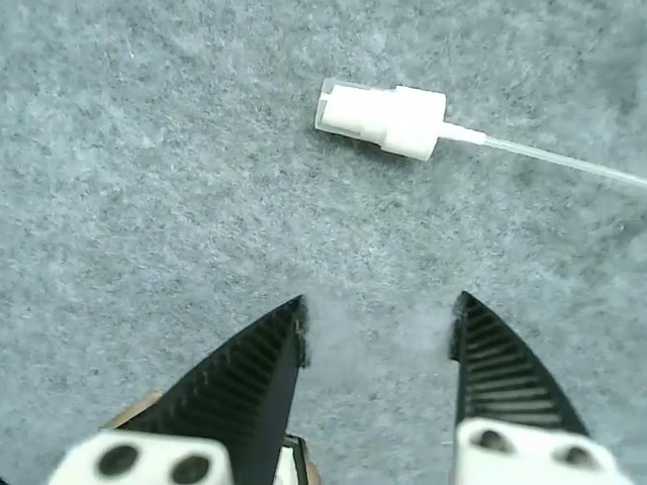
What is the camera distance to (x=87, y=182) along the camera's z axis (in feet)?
0.582

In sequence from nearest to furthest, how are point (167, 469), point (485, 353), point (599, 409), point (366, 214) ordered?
point (167, 469) → point (485, 353) → point (366, 214) → point (599, 409)

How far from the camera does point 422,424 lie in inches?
8.70

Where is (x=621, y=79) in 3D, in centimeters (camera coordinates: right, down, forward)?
(10.6, -5.8, 16.2)

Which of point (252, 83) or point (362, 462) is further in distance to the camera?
point (362, 462)

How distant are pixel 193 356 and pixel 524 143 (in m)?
0.164

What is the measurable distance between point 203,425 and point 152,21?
13.6cm

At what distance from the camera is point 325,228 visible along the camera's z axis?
0.604 ft

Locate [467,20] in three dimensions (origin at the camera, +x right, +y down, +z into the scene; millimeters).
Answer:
(49, -75, 155)

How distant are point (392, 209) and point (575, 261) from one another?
0.079 m

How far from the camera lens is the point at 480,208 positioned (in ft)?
0.590

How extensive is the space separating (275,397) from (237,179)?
0.316 ft

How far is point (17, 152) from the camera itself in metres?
0.173

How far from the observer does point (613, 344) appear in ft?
0.666

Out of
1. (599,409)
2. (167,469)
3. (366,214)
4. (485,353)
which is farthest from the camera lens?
(599,409)

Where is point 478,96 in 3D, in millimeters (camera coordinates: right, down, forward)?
(56, -52, 165)

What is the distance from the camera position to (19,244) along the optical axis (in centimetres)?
18.7

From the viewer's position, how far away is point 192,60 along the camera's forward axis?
161 mm

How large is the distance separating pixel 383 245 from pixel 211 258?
7.1 centimetres

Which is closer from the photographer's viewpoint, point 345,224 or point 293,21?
point 293,21

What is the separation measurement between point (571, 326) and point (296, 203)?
0.431 feet

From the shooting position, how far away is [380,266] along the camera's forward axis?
18.9cm
